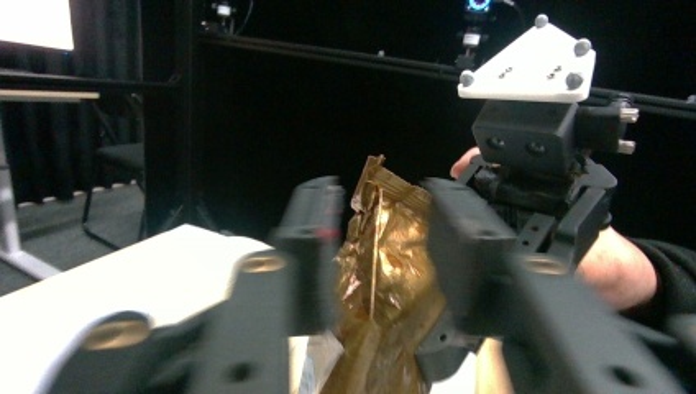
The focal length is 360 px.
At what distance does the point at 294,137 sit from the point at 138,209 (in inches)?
54.44

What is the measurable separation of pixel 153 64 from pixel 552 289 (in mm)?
1502

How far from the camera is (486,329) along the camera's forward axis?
0.080 m

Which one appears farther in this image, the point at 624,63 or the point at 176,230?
the point at 624,63

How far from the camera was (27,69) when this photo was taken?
5.488 feet

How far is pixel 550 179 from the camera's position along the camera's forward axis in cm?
17.9

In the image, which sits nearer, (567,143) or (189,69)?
(567,143)

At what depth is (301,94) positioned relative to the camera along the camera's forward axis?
111.2cm

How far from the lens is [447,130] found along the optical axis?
0.963m

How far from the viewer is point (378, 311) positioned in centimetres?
13.4

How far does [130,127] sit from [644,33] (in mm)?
2434

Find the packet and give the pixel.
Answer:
[381,263]

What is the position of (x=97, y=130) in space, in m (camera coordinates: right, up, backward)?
(-1.452, 0.387, -2.047)

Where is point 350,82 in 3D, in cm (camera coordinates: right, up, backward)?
(0.6, 33.6, -104.7)

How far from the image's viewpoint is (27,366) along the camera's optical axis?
12.46 inches

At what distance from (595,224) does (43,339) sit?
46.9 cm

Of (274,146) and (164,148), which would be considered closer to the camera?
(274,146)

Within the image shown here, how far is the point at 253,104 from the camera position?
3.886 ft
